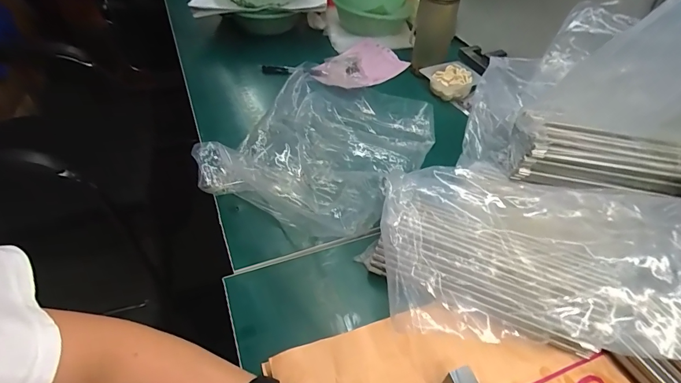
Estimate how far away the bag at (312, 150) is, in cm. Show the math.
Edge pixels: (192, 148), (381, 211)
True size ~ 29.7 cm
Size in the image = sqrt((381 - 192)**2 + (211 - 148)**2) = 199 px
Focal length ~ 380 px
Depth = focal length * true size / size in the image = 380 * 29.7 / 199 = 56.7 cm
